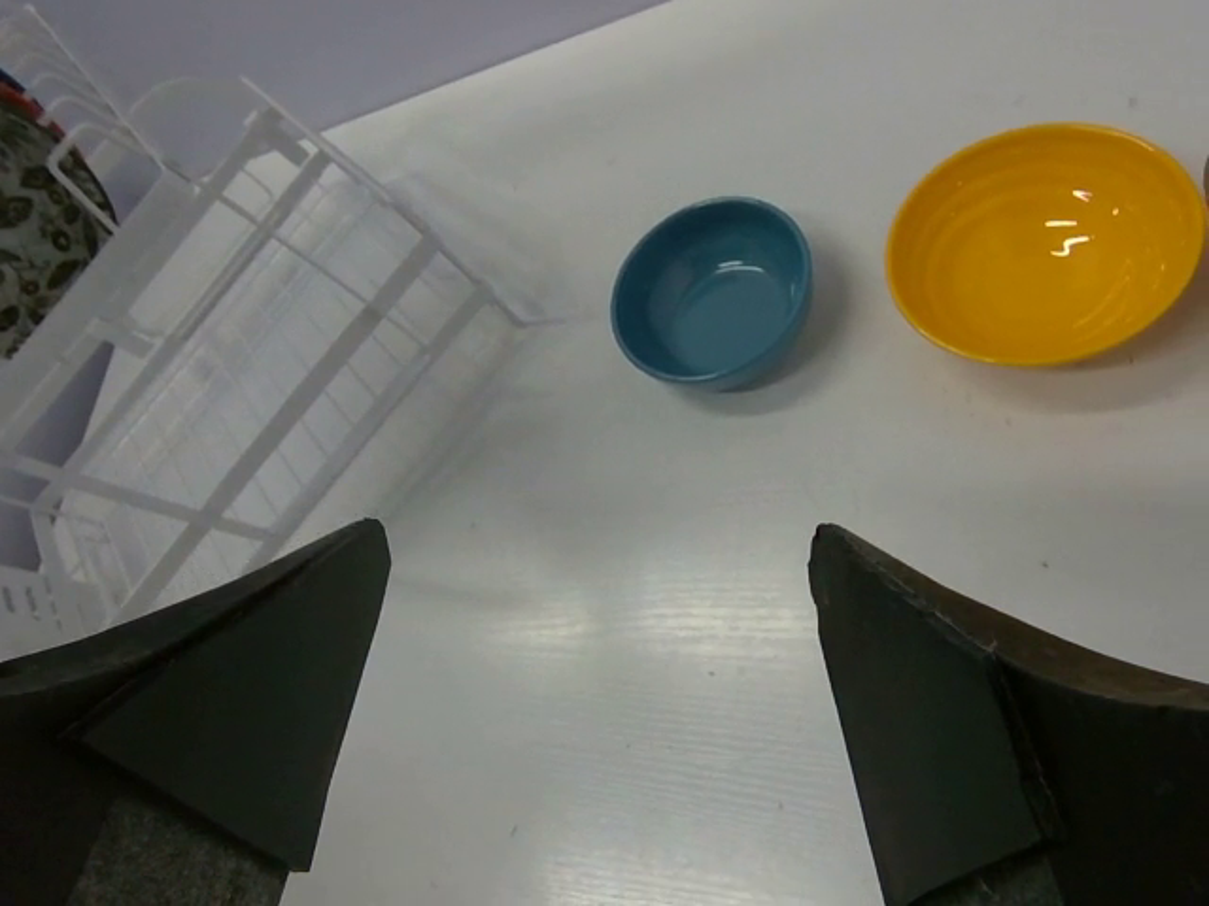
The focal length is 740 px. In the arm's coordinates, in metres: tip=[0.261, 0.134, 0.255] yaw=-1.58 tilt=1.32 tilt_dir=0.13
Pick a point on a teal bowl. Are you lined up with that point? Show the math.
Teal bowl: at (716, 287)
Going straight down, the gripper lands at: (852, 675)
Offset right in the image ≈ -0.051 m
Offset up in the image ≈ 0.228 m
Image right, in the arm's axes = (cos(yaw), sin(yaw)) = (cos(-1.58), sin(-1.58)) = (-0.009, -1.000)
Image up, in the arm's axes = (-sin(yaw), cos(yaw)) = (1.000, -0.009)
Move = offset right × image right + offset up × image up = -0.051 × (-0.009, -1.000) + 0.228 × (1.000, -0.009) = (0.228, 0.049) m
New position = tip + move = (0.261, 0.134) + (0.228, 0.049) = (0.489, 0.183) m
Distance to move = √(0.228² + 0.049²) = 0.233 m
Lined up (within 0.02 m)? 0.233 ≥ 0.02, so no
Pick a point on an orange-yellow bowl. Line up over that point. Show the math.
Orange-yellow bowl: at (1043, 238)
Going straight down, the gripper lands at: (852, 675)
Offset right in the image ≈ 0.120 m
Offset up in the image ≈ 0.198 m
Image right, in the arm's axes = (cos(yaw), sin(yaw)) = (cos(-1.58), sin(-1.58)) = (-0.009, -1.000)
Image up, in the arm's axes = (-sin(yaw), cos(yaw)) = (1.000, -0.009)
Move = offset right × image right + offset up × image up = 0.120 × (-0.009, -1.000) + 0.198 × (1.000, -0.009) = (0.197, -0.122) m
New position = tip + move = (0.261, 0.134) + (0.197, -0.122) = (0.458, 0.012) m
Distance to move = √(0.197² + (-0.122)²) = 0.232 m
Lined up before the move (within 0.02 m)? 0.232 ≥ 0.02, so no
